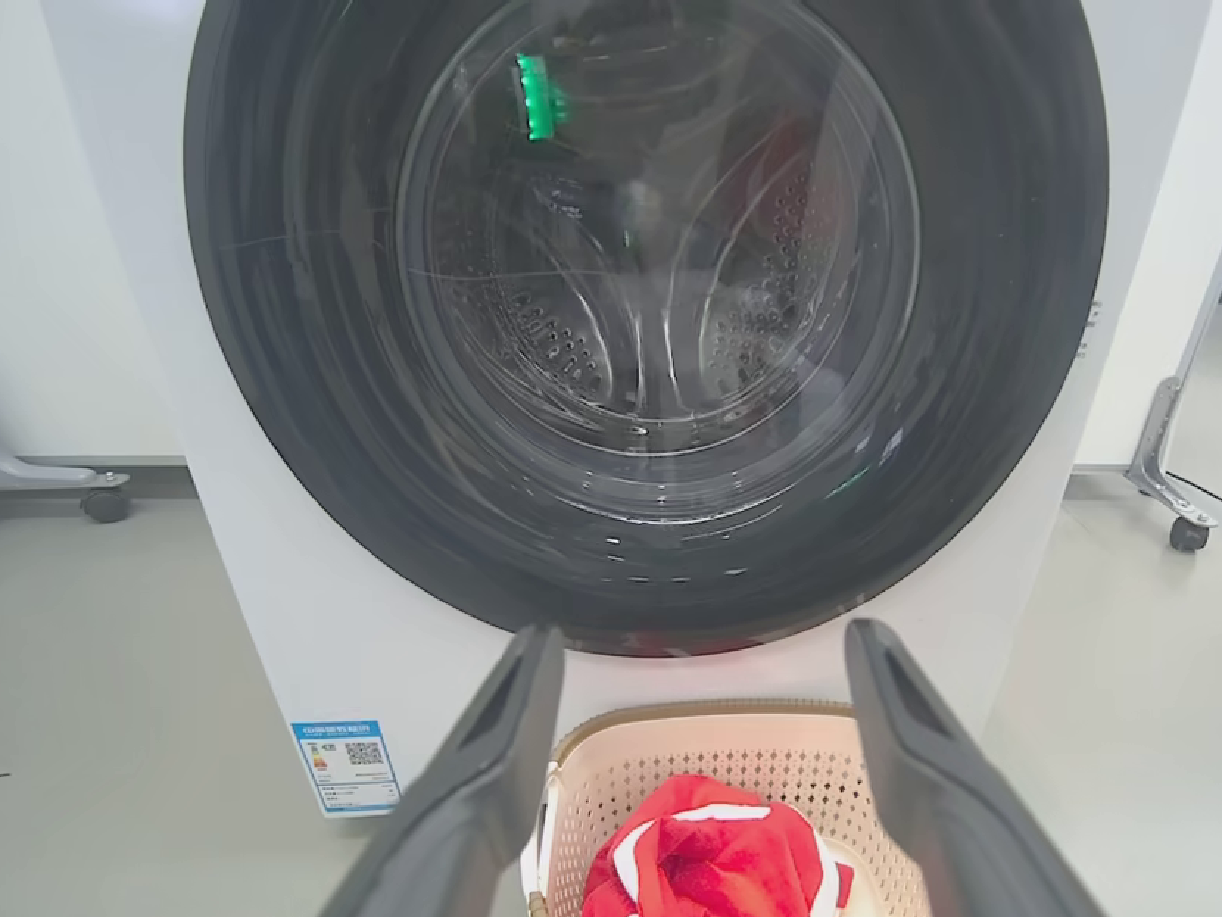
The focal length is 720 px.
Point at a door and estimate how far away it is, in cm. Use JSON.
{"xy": [648, 323], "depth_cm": 45.3}
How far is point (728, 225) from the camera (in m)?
0.427
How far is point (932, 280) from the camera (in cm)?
41.1
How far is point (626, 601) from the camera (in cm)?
45.3
